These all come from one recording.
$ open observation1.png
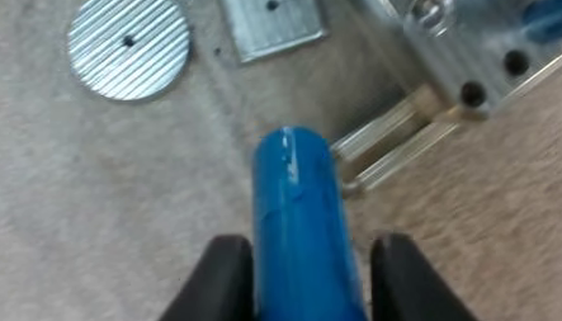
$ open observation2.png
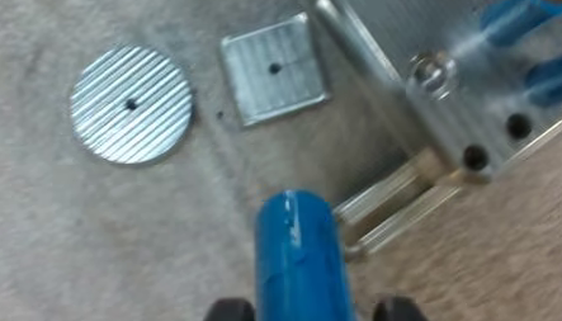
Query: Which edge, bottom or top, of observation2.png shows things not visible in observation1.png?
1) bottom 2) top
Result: 2)
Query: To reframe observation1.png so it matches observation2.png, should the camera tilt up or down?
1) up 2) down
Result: 1)
